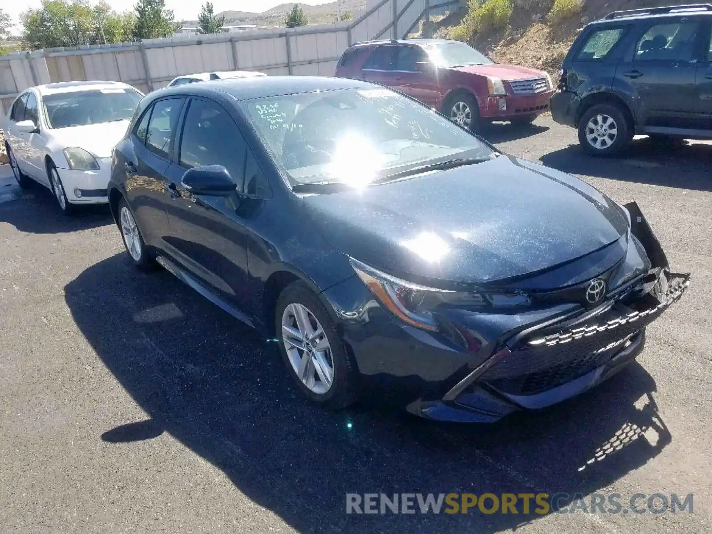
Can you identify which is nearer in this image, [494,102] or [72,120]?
[72,120]

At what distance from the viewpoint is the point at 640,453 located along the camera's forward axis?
290 cm

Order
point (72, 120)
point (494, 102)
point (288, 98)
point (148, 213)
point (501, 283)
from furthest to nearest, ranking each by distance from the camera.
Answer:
point (494, 102)
point (72, 120)
point (148, 213)
point (288, 98)
point (501, 283)

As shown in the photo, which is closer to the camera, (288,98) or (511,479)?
(511,479)

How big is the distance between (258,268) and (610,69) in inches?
276

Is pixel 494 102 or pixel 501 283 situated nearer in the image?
pixel 501 283

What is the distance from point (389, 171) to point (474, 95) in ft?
25.7

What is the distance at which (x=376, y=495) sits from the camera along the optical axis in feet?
9.16

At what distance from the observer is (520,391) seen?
283cm

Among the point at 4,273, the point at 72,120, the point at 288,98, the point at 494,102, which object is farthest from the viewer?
the point at 494,102

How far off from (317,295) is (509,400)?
105 cm

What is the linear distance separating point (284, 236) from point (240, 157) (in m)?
0.75

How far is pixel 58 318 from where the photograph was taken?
4.95 meters

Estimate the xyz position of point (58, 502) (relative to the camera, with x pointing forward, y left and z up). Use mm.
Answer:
(2926, 1413, -1121)

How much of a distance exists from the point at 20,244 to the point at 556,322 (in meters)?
6.34

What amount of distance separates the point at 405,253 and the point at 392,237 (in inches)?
5.9

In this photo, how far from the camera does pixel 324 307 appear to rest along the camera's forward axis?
3.08 meters

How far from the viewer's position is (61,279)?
5.80m

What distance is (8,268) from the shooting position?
6.22 metres

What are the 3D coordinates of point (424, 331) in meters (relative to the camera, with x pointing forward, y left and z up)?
(2.73, -0.30, -0.29)

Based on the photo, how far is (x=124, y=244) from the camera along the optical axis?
614 centimetres

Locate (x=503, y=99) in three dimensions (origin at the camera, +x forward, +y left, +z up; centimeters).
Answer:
(1070, -257, 291)

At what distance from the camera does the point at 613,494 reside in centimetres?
267
